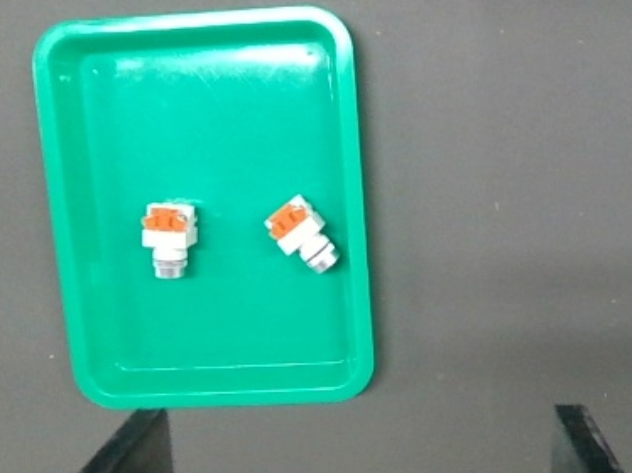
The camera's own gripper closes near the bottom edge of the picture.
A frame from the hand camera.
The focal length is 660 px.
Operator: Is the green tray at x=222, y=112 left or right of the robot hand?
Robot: Left
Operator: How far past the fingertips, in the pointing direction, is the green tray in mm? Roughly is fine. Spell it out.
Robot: Four hundred seven millimetres
